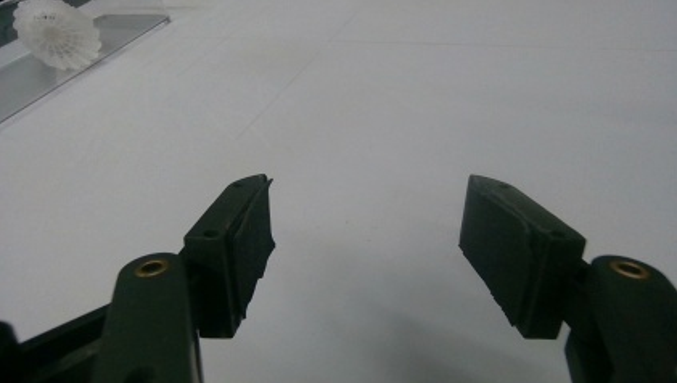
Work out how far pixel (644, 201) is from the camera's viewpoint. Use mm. 145
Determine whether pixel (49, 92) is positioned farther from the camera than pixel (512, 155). yep
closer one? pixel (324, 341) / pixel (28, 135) pixel (324, 341)
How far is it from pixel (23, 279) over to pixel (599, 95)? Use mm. 323
